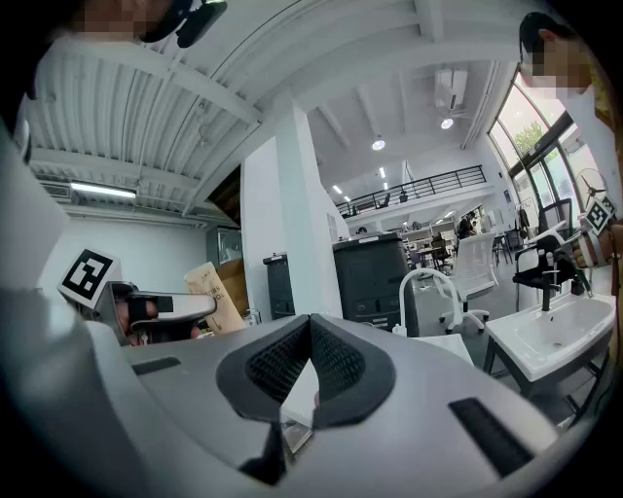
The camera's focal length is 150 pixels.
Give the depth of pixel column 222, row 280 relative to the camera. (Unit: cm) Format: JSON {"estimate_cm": 138.7}
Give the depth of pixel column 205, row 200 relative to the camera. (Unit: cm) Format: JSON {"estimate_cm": 248.0}
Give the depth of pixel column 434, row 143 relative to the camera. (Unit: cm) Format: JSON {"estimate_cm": 386.8}
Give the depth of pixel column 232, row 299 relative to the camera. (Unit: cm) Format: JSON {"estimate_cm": 141.4}
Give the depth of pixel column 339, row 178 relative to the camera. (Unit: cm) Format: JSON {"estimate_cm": 595.8}
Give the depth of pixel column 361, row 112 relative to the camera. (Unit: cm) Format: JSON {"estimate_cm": 356.1}
